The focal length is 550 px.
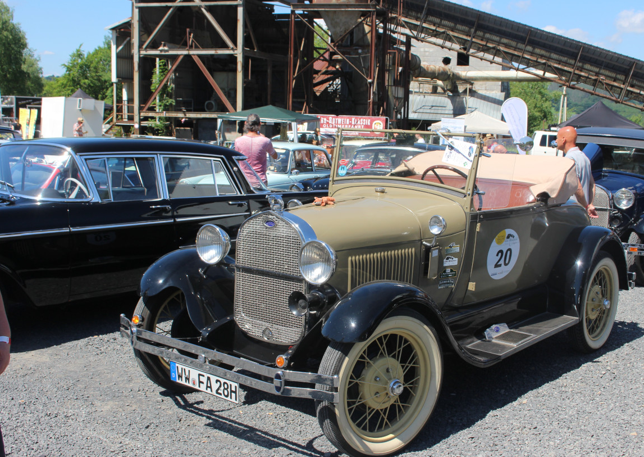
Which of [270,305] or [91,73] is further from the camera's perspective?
[91,73]

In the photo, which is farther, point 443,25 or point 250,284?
point 443,25

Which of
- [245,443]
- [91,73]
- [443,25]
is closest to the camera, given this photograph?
[245,443]

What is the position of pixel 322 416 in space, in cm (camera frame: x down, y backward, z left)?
(96, -279, 0)

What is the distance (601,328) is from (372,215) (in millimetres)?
2638

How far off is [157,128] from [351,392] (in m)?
21.9

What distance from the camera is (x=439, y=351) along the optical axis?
321 centimetres

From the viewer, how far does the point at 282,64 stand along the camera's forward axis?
25.8 m

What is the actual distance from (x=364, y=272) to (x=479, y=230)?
3.43 ft

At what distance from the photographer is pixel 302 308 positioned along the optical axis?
3137 millimetres

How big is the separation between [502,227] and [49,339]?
12.6ft

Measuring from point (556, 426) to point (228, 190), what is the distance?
374cm

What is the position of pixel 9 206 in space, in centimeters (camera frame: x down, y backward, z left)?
(-18, -442, 252)

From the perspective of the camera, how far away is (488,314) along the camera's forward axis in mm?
4009

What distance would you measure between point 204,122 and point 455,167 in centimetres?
2198

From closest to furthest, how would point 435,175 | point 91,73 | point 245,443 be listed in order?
1. point 245,443
2. point 435,175
3. point 91,73

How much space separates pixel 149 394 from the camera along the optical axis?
12.2ft

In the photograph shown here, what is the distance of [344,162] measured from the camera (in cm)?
449

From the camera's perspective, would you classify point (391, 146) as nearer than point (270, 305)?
No

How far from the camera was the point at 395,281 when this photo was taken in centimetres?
311

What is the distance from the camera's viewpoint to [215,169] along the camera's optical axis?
5.65 m

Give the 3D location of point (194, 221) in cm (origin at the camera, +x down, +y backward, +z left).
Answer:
(-7, -532, 124)

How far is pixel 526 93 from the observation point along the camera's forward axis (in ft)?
169
